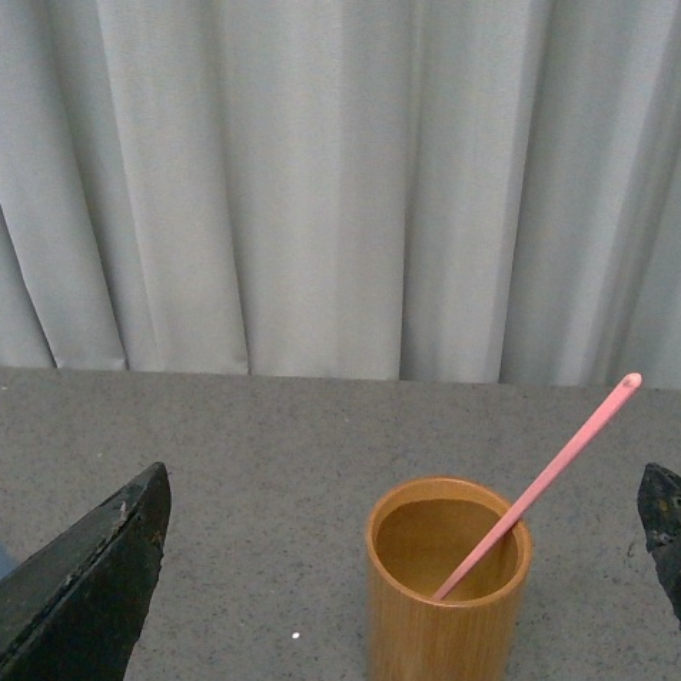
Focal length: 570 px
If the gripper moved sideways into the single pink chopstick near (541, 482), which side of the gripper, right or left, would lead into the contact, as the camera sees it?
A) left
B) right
B)
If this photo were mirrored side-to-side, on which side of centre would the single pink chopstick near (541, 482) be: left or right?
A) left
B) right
A)
